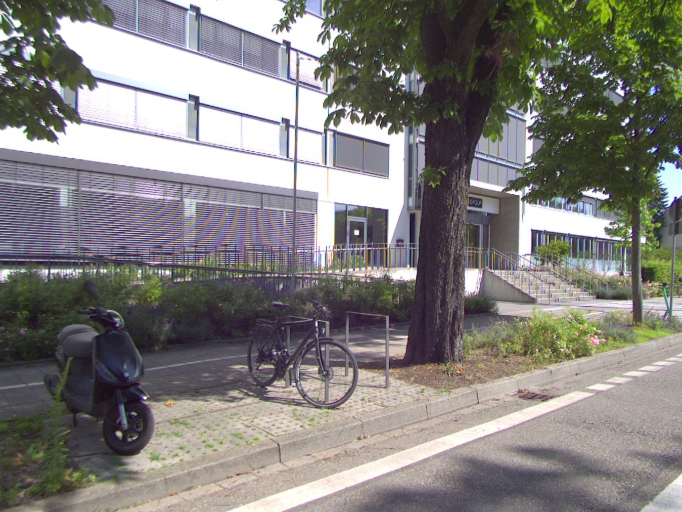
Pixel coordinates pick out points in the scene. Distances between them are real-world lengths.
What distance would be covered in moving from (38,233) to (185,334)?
327 inches

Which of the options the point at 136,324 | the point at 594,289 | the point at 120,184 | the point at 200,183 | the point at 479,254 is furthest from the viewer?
the point at 479,254

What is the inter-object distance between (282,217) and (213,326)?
36.5ft

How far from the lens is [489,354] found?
27.6 feet

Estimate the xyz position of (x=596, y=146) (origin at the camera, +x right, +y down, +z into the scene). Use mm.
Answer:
(6234, -2568, 12701)

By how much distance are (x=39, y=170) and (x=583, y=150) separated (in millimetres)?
15182

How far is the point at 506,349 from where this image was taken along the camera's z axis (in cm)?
860

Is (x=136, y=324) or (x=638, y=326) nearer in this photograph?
(x=136, y=324)

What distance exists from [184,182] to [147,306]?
9180 millimetres

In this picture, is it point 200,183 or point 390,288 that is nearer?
point 390,288

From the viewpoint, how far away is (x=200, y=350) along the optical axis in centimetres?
814

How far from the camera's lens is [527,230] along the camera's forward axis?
34.0m

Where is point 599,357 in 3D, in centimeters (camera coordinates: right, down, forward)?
(442, 167, 879)

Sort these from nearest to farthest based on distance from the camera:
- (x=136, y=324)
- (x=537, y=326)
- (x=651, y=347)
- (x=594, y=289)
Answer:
(x=136, y=324) < (x=537, y=326) < (x=651, y=347) < (x=594, y=289)

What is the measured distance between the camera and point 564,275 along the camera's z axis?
22340 millimetres

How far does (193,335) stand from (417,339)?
13.6 feet

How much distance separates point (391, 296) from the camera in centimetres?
1336

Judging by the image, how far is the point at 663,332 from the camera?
12.1m

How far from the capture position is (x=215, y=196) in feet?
59.0

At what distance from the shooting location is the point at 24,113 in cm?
368

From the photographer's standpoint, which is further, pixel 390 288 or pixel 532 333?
pixel 390 288

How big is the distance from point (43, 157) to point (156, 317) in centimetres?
856

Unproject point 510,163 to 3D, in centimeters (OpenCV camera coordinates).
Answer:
(1020, -540, 3112)
